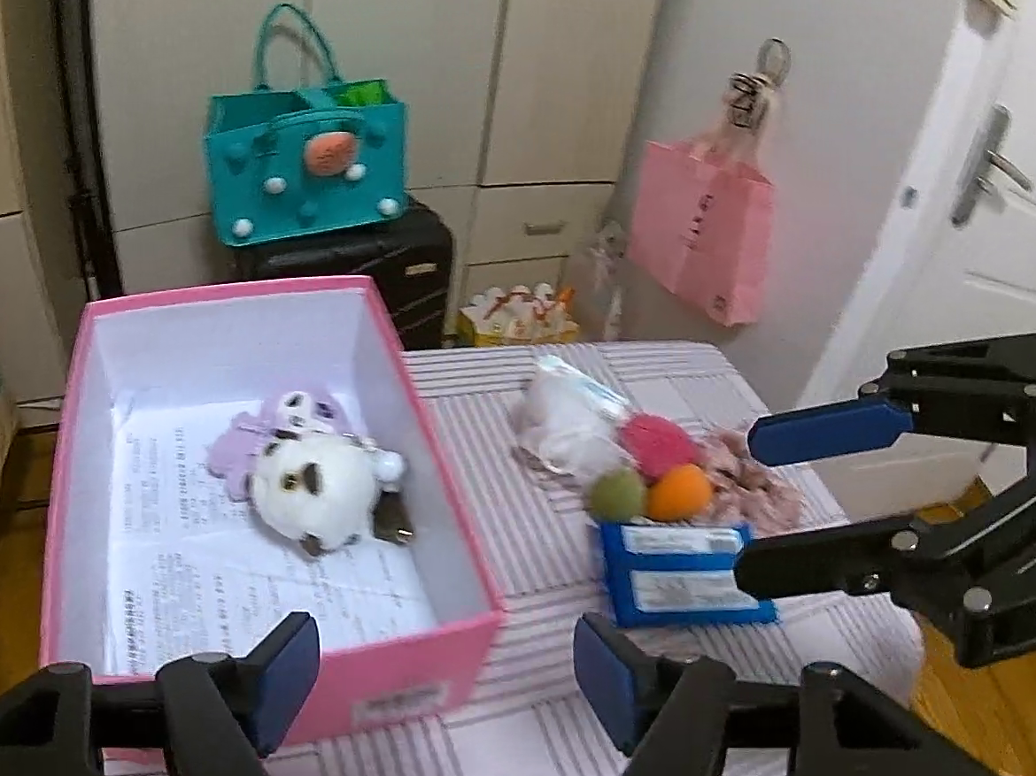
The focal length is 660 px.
<question>Held up at the same distance, which would hide a smaller area of the wall behind it, the pink paper bag at (699, 231) or the white plush toy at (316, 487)?</question>
<answer>the white plush toy</answer>
<question>Suppose the robot's fingers can barely span the pink paper bag at (699, 231). Would they span the white plush toy?</question>
<answer>yes</answer>
<question>Trimming one side off the image so that the teal felt bag at (297, 163) is cut out, which side goes, the right or left?</question>
<answer>left</answer>
<question>Which vertical edge of the frame is not the closest one to the pink paper bag at (699, 231), left or right?</question>
<answer>left</answer>
